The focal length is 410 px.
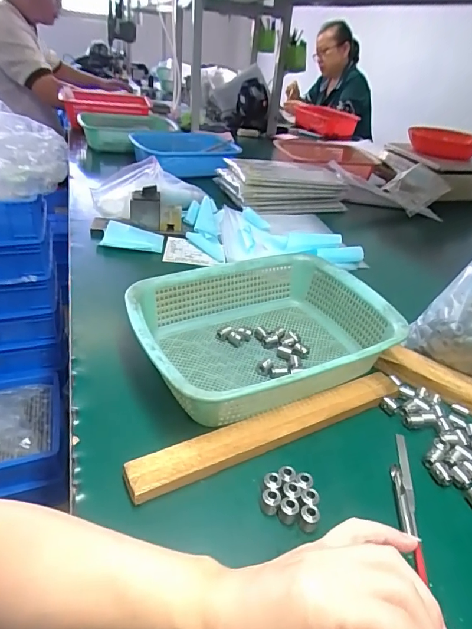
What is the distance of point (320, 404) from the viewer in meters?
0.456

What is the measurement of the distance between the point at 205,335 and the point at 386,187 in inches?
31.21

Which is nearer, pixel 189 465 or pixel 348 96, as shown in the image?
pixel 189 465

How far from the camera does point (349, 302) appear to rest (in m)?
0.557

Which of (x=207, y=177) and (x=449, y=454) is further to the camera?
(x=207, y=177)

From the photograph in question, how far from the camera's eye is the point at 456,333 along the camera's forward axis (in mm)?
487

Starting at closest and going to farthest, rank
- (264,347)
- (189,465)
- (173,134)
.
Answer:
(189,465) → (264,347) → (173,134)

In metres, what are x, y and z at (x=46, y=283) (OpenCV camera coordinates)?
(-0.489, -0.080, 1.072)

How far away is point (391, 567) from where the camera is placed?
0.221 m

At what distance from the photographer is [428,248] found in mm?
1134

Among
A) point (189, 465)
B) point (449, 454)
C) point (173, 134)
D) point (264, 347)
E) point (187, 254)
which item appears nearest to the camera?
point (189, 465)

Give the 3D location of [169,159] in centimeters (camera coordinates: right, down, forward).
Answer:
(-17.0, -39.8, 106.2)

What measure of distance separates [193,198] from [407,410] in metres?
0.616

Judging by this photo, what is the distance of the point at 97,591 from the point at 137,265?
0.568 meters

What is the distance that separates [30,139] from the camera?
0.995 meters

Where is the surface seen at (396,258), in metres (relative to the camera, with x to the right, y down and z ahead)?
(0.445, -0.155, 1.151)

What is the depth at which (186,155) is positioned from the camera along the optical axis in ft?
3.533

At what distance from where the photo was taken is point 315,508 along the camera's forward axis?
0.355 m

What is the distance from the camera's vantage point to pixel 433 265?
116.6cm

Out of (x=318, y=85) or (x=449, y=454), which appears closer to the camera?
(x=449, y=454)

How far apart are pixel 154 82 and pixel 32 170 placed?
180.0 centimetres

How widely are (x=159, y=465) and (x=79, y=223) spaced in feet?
1.920

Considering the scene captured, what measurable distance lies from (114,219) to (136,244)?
3.79 inches
